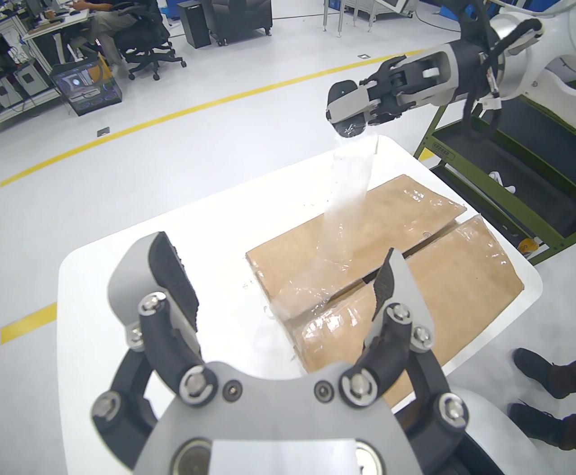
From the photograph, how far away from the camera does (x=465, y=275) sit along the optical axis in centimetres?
27.2

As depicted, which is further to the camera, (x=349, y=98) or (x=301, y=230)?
(x=301, y=230)

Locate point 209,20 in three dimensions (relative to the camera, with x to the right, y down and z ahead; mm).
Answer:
(-907, -2790, 2547)

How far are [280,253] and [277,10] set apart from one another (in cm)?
500.8

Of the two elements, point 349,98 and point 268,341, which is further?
point 268,341

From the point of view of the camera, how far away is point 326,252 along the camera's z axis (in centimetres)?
29.9

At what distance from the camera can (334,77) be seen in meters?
2.16

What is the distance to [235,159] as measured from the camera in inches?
61.65

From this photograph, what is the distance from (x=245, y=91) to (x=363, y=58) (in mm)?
1501

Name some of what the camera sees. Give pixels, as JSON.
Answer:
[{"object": "clear tape strip", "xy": [349, 189]}]

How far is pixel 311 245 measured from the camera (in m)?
0.31

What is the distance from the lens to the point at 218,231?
523mm

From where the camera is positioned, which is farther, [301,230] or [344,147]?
[301,230]

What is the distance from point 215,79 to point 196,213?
2.38m

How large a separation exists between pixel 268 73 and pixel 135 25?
4.952ft

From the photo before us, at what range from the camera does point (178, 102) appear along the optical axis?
2011mm

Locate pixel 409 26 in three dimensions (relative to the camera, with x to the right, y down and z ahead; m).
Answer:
(1.974, -3.251, 2.988)

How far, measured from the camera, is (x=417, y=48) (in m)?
2.55
